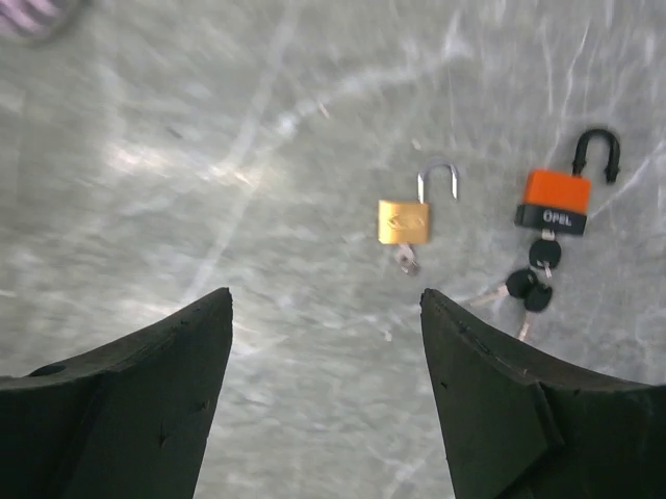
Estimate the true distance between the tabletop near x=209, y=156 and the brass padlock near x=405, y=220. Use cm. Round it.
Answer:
16 centimetres
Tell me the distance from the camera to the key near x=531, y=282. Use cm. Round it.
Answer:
31 centimetres
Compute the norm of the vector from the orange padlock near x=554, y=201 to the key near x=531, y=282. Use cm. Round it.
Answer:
6 centimetres
